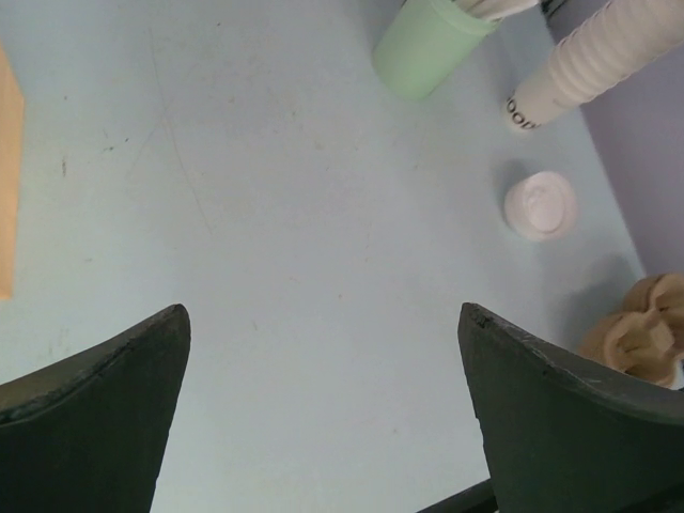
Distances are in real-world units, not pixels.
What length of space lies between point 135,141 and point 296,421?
0.344 meters

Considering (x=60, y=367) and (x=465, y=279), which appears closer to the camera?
(x=60, y=367)

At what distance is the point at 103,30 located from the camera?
507 mm

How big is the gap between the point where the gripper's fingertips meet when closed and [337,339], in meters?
0.373

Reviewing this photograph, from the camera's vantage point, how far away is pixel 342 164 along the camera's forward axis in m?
0.578

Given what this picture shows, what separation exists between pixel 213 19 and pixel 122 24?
107mm

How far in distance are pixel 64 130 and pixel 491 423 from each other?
0.502 m

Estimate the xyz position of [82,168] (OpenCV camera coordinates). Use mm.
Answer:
(-266, -90, 459)

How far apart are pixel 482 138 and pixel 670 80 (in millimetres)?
324

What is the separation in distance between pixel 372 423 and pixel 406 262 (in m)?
0.196

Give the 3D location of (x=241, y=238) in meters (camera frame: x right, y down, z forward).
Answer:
(-0.112, -0.019, 0.502)

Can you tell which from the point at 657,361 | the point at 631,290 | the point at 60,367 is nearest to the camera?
the point at 60,367

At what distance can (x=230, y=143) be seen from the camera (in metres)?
0.528

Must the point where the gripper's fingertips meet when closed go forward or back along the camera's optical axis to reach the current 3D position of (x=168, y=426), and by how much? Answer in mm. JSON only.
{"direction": "back", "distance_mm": 23}

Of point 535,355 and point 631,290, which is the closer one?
point 535,355

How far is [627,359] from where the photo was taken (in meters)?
0.611

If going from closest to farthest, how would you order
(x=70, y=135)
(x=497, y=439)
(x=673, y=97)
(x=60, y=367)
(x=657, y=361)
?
(x=60, y=367) < (x=497, y=439) < (x=70, y=135) < (x=657, y=361) < (x=673, y=97)

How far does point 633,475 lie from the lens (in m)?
0.065

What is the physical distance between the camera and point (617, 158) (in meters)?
0.822

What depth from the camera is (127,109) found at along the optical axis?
493 millimetres

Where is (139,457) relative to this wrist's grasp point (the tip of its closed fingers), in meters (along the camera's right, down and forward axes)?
(-0.042, 0.029, -0.043)

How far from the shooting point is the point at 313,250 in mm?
532

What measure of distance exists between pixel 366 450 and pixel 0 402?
46.8cm

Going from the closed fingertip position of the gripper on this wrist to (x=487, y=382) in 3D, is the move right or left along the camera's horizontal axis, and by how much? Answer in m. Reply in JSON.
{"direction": "right", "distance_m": 0.045}

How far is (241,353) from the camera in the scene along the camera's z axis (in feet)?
1.545

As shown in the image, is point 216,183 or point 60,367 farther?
point 216,183

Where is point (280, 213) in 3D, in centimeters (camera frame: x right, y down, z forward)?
(-7.1, -5.0, 52.8)
